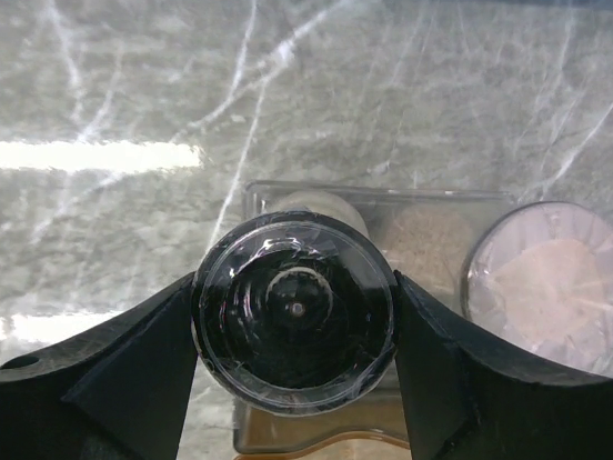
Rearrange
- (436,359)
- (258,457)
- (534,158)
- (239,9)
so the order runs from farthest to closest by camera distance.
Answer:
1. (534,158)
2. (239,9)
3. (258,457)
4. (436,359)

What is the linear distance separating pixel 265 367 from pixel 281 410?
0.046 ft

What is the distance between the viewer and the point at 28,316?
30.3 centimetres

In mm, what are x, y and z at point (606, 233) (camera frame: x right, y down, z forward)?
(113, 1, 162)

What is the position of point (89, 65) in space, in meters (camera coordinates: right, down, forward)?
(-0.145, -0.110, 0.290)

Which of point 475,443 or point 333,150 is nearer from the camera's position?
point 475,443

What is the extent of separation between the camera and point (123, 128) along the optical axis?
11.65 inches

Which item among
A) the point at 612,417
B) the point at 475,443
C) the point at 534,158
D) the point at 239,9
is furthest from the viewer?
the point at 534,158

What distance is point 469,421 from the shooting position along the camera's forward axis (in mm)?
71

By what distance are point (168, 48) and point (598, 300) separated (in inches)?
11.16

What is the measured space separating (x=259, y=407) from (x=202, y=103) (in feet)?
0.73

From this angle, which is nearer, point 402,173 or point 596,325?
point 596,325

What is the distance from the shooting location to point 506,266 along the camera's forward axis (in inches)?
6.30

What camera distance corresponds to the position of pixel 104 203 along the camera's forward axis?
30.0cm

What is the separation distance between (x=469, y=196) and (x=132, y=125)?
24.2cm

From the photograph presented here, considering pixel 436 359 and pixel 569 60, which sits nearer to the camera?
pixel 436 359

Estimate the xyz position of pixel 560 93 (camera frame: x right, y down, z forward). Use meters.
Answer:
(0.186, -0.100, 0.315)

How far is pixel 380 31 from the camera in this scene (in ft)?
0.99

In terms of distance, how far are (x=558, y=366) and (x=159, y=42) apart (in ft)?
0.98

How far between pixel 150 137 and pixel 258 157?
74 millimetres

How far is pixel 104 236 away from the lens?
0.30 metres

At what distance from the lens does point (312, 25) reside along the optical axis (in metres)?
0.30

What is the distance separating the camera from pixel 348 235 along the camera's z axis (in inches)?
5.21
